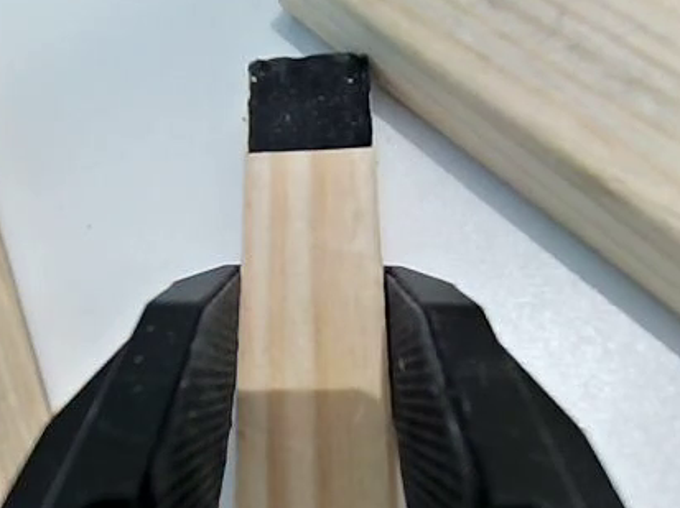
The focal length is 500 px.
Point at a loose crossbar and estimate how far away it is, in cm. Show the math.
Pixel: (303, 418)
Opposite edges: (239, 351), (386, 351)
Apparent size = 386 − 239 = 147 px
Real size ≈ 2.7 cm
Distance = focal length × real size ÷ apparent size = 500 × 2.7 ÷ 147 = 9.2 cm
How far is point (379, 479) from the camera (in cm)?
8.1
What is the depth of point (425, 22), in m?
0.096
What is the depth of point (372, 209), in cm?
9.6
